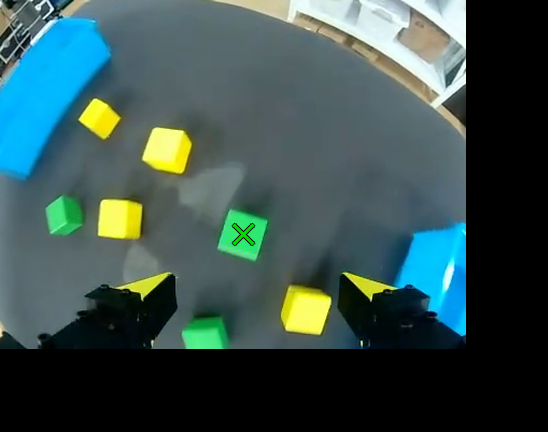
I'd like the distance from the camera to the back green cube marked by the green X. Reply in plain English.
I'd say 16.1 cm.

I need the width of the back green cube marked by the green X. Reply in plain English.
2.9 cm or so.

